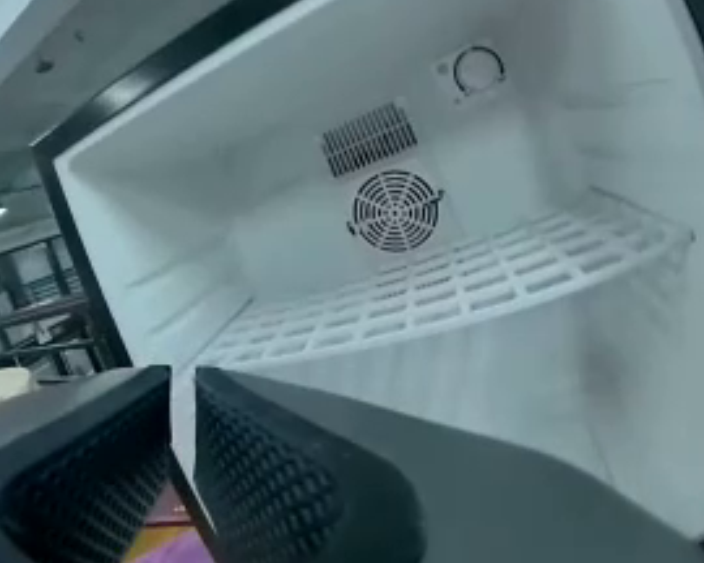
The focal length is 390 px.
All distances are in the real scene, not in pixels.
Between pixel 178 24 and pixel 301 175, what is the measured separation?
12.262 feet

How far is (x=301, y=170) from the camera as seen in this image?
40.5 cm

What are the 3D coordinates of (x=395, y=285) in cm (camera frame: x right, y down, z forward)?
(3.5, 0.3, 35.0)

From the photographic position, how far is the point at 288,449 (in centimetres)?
8.1

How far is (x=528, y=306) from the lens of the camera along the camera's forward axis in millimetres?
248

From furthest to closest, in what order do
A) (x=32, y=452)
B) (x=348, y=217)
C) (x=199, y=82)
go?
(x=348, y=217) > (x=199, y=82) > (x=32, y=452)

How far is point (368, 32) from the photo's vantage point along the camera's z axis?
0.763ft

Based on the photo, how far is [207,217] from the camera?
389 mm

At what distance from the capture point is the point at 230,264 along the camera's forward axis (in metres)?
0.414

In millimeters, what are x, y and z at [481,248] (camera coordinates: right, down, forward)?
(111, -25, 361)

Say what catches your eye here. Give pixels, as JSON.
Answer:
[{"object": "wire shelf", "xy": [488, 261]}]

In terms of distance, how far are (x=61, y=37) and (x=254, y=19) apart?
3.564 metres

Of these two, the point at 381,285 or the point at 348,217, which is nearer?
the point at 381,285

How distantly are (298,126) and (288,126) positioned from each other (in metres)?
0.011

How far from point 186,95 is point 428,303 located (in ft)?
0.697

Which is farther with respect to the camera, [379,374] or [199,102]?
[379,374]

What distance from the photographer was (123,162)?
25.7 centimetres

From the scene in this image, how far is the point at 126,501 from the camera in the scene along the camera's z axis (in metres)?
0.086
